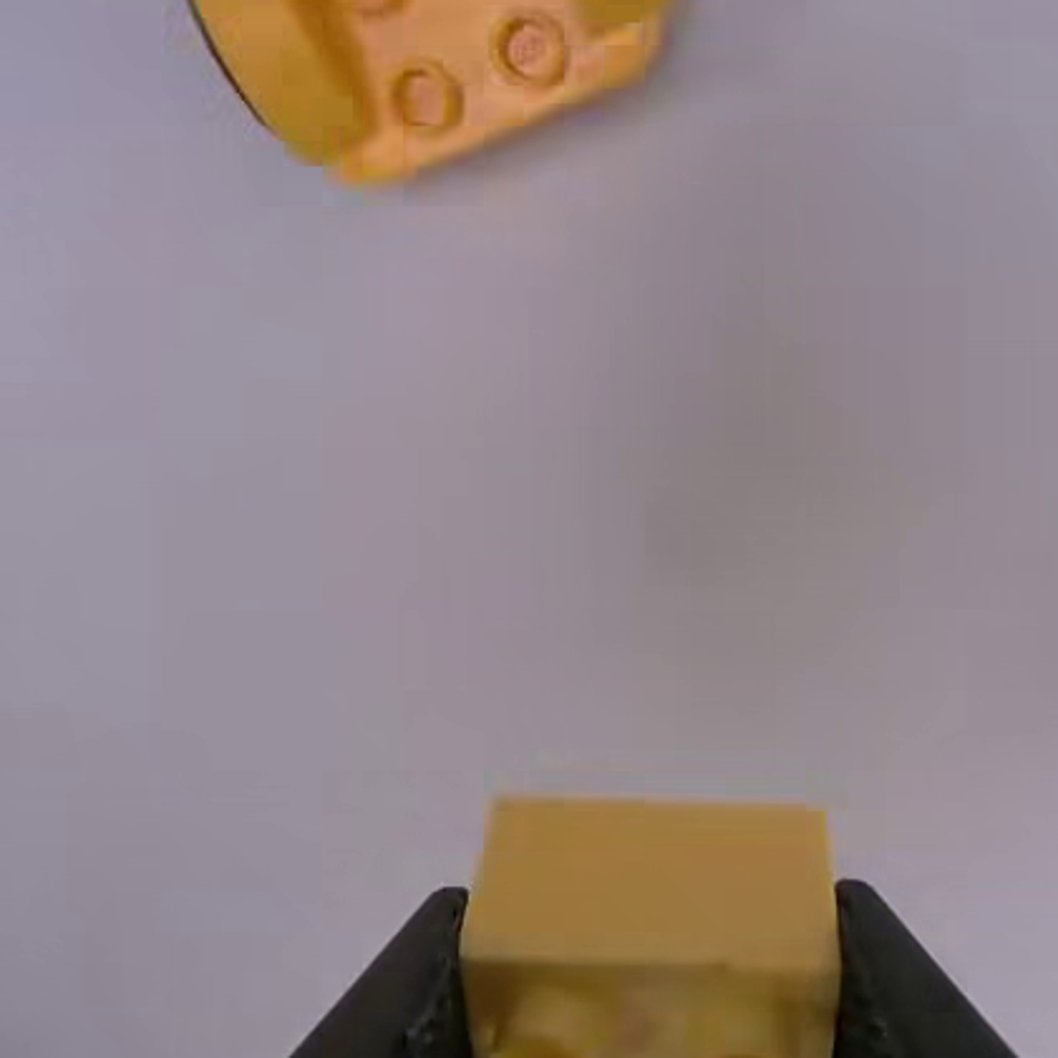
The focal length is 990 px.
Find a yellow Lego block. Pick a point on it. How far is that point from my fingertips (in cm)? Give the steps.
Where the fingertips would meet: pixel (655, 943), depth ~ 9.5 cm
Yellow Lego block: pixel (648, 945), depth ~ 8.0 cm
Ahead = object depth - fingertip depth = 8.0 - 9.5 = -1.5 cm
Right of the fingertips ~ -0.1 cm
Down from the fingertips ~ -0.5 cm
Straight-line distance = sqrt(ahead**2 + right**2 + down**2) = sqrt((-1.5)**2 + (-0.1)**2 + (-0.5)**2) = 1.6 cm
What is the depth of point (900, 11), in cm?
14.3
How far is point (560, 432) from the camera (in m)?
0.171
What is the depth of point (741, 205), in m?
0.155
